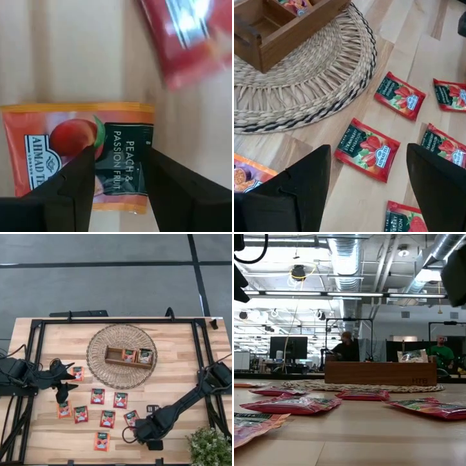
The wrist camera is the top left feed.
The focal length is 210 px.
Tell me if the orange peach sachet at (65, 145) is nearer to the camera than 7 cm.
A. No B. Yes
A.

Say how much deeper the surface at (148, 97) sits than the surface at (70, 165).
2.1 cm

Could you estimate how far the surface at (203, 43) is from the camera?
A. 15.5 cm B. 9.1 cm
B.

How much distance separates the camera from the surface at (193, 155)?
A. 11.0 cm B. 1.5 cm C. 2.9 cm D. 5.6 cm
A.

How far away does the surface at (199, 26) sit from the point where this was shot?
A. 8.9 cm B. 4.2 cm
A.

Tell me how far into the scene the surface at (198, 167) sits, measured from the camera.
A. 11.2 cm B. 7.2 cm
A.

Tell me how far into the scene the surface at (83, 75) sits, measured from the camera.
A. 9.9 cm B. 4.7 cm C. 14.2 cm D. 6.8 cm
A.

